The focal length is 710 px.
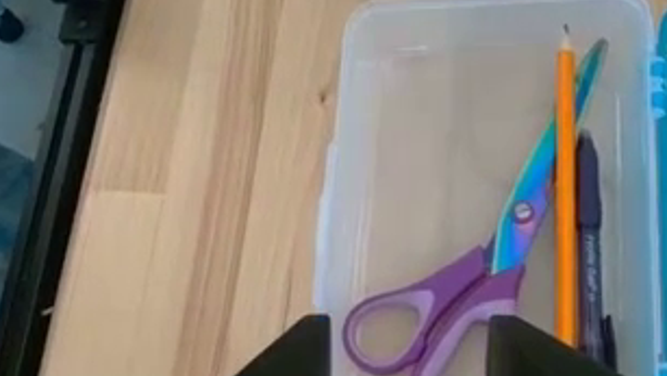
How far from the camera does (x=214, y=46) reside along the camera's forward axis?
0.383 meters

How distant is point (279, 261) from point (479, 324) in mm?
96

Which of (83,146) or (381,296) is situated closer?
(381,296)

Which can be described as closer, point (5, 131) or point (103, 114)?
point (103, 114)

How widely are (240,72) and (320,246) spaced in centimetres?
10.8

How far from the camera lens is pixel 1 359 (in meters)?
0.334

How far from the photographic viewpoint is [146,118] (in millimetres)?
374

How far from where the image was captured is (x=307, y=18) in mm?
378

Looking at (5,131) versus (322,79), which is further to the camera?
(5,131)

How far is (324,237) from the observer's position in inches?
12.83

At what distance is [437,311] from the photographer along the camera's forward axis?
0.986 ft

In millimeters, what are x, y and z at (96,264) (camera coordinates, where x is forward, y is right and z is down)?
(347, -117, 38)

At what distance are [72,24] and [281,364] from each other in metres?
0.350

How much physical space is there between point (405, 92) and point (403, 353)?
0.128m

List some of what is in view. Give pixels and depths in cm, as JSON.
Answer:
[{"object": "scissors", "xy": [455, 322], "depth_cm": 29.6}]

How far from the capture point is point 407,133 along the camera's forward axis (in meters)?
0.341

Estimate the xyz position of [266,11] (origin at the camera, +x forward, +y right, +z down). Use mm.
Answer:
(384, -36, -93)

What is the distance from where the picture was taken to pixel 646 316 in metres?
0.288
